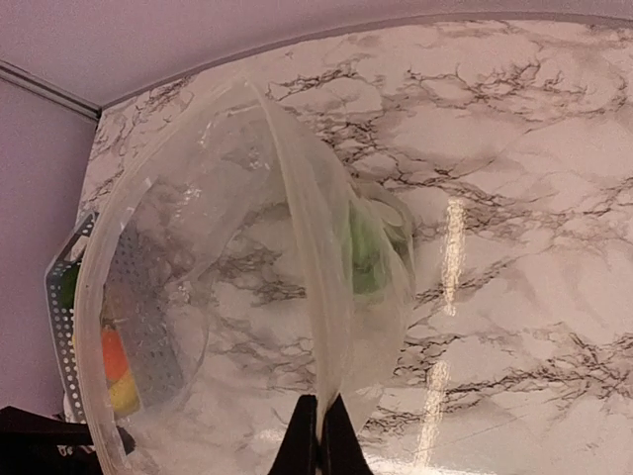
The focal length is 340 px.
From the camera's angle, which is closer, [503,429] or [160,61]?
[503,429]

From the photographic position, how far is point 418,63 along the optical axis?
0.330 m

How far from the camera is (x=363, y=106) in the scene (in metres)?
0.351

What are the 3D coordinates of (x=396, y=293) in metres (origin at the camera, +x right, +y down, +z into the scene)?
(0.076, 0.051, 0.287)

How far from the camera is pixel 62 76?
52.7 cm

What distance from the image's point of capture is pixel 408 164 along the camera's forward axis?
1.047 feet

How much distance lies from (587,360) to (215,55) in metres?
0.622

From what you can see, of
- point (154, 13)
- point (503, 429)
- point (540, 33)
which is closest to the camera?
point (503, 429)

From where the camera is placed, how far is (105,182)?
559mm

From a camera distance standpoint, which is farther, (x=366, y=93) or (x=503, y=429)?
(x=366, y=93)

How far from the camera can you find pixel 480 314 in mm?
268

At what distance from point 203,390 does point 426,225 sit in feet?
1.054

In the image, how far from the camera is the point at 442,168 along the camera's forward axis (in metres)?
0.304

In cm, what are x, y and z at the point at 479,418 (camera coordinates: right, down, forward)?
(15.3, 16.4, 24.9)

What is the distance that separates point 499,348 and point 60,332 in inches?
24.03

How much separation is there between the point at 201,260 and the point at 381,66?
30.9 centimetres

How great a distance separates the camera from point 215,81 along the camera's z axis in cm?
46.6

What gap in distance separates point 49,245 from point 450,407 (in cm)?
79.2

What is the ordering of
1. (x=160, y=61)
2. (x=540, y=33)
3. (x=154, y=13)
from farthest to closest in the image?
(x=160, y=61), (x=154, y=13), (x=540, y=33)

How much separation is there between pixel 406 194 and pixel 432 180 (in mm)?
29

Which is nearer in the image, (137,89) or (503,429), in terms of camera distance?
(503,429)

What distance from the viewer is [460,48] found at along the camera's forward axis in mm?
311

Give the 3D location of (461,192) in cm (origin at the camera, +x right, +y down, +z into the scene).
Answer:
(14.1, -3.9, 29.3)
